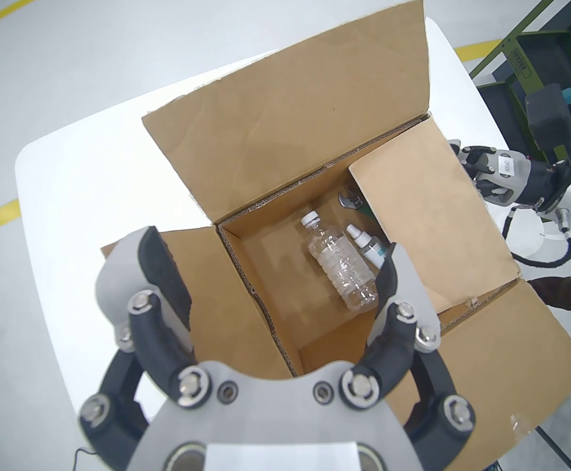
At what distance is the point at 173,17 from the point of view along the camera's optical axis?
1150mm

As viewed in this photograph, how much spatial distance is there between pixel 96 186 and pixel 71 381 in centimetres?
36.6

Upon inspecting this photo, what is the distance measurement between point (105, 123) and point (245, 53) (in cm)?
105.3

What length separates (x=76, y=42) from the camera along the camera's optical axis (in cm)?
109.8

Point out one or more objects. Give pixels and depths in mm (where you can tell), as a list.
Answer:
- small white bottle (368,245): 377 mm
- clear plastic bottle (341,273)

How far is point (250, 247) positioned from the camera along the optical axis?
415mm

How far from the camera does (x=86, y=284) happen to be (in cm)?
39.0

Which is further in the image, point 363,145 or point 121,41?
point 121,41

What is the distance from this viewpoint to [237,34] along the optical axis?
1160 millimetres

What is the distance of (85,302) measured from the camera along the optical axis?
0.386m

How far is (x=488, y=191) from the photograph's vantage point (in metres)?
0.287

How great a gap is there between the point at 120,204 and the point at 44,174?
182 millimetres

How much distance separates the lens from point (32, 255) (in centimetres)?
38.9

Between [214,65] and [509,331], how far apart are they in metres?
1.482

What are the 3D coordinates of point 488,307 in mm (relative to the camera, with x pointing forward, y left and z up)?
(248, -230, -81)

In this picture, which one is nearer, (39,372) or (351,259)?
(351,259)

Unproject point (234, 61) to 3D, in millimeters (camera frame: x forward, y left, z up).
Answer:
(1142, 270, 922)

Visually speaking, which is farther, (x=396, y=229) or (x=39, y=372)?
(x=39, y=372)
